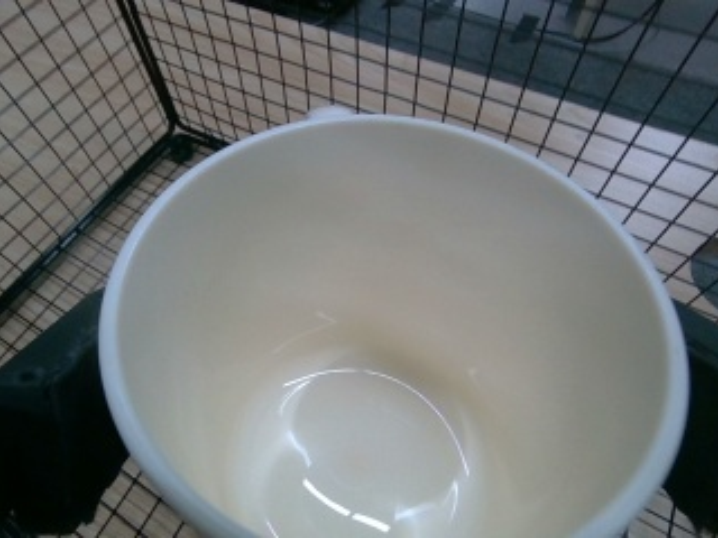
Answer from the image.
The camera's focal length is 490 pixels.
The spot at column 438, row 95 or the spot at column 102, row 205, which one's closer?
The spot at column 102, row 205.
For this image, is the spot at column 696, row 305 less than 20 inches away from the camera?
Yes.
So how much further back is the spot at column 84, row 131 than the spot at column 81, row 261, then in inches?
2.1 inches.
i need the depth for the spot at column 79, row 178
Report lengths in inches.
11.1 inches.
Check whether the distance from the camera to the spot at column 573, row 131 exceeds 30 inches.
No.
